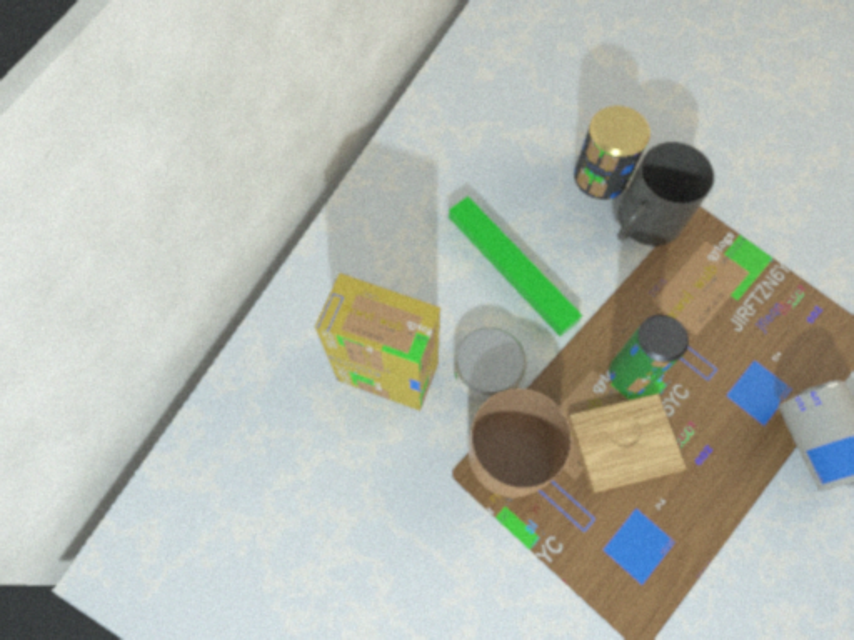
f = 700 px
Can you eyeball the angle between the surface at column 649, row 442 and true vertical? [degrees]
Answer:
89
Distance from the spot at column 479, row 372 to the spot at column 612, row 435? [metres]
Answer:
0.171
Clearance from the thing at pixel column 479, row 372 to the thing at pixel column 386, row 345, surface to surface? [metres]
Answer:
0.019
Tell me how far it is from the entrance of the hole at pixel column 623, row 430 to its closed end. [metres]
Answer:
0.003
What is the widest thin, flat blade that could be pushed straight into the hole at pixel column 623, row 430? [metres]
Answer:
0.040
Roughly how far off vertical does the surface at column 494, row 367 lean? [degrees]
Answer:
90
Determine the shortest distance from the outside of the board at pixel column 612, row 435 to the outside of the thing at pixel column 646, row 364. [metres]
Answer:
0.007
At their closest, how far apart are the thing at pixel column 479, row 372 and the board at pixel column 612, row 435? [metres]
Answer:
0.068
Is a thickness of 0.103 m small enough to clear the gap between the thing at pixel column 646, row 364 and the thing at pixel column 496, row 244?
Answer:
nope
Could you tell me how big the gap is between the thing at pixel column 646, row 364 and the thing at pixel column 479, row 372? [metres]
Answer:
0.103
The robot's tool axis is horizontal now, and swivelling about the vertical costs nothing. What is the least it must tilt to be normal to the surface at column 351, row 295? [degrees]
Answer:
90
